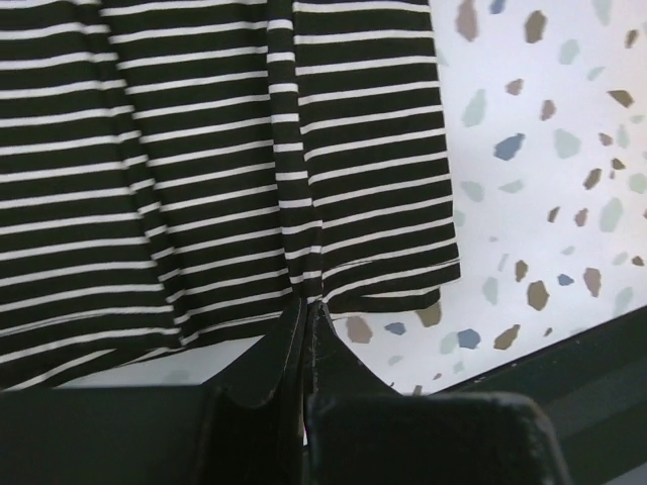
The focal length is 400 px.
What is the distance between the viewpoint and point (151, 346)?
176 millimetres

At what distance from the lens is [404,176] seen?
19.2 cm

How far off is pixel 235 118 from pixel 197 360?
0.112 m

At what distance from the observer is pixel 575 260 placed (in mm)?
233

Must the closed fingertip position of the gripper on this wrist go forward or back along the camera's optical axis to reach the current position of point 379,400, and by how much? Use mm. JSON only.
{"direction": "back", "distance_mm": 115}

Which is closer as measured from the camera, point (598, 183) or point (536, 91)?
point (536, 91)

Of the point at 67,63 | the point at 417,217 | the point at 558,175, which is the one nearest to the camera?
the point at 67,63

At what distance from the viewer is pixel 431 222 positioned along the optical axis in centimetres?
19.9

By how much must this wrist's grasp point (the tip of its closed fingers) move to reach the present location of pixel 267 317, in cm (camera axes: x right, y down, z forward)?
(-2.2, 1.0, 4.1)

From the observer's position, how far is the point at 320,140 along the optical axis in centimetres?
18.0

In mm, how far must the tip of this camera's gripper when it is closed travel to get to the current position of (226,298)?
53

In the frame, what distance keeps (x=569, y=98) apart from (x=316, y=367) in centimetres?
21.3

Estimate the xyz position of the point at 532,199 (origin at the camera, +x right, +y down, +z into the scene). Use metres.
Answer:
(0.112, -0.026, 0.217)

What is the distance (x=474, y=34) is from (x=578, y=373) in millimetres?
210

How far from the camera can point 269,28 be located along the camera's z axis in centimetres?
16.4

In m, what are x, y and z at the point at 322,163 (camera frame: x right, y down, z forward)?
(-0.003, -0.038, 0.182)

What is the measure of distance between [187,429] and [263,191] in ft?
0.502

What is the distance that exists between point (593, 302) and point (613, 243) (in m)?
0.038

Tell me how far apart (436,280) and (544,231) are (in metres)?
0.073

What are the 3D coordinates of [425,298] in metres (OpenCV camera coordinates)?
(0.050, 0.028, 0.207)

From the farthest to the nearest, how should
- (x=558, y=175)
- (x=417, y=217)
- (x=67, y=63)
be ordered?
(x=558, y=175) → (x=417, y=217) → (x=67, y=63)

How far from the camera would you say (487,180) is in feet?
0.681

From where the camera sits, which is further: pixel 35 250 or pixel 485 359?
pixel 485 359

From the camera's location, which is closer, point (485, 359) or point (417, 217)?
point (417, 217)

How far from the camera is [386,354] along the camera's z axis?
8.28 inches

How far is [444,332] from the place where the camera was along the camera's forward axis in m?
0.217

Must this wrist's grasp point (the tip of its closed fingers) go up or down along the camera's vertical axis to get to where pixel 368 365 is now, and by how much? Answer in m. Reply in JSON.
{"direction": "down", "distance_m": 0.039}
